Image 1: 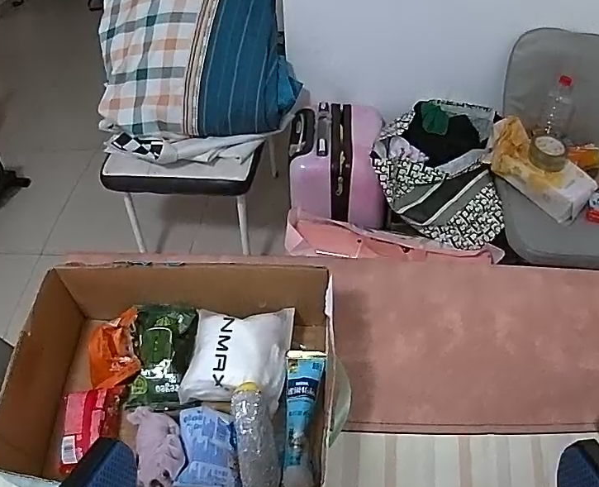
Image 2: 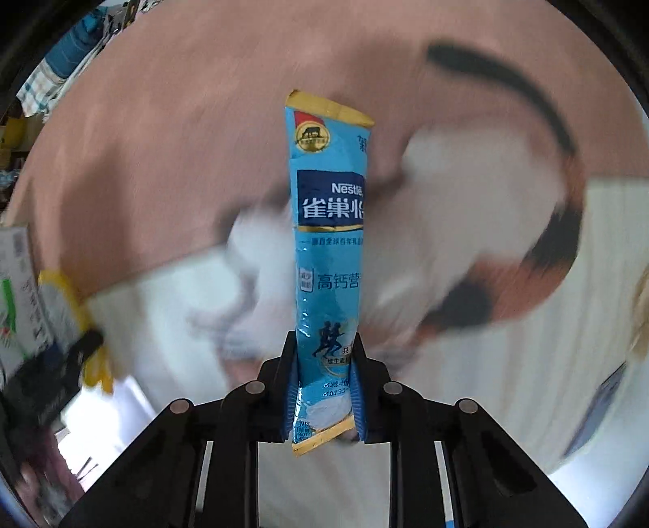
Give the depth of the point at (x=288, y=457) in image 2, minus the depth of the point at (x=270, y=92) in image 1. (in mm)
-1082 millimeters

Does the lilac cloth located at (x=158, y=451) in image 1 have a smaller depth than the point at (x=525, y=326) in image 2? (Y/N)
N

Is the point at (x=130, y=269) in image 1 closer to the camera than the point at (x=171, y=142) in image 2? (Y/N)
N

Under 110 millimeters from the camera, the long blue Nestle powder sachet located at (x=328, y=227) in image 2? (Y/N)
Y

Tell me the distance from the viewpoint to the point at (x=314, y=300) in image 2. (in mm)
90 millimeters

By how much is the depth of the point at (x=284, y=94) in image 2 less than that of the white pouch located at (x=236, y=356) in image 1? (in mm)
428 millimeters

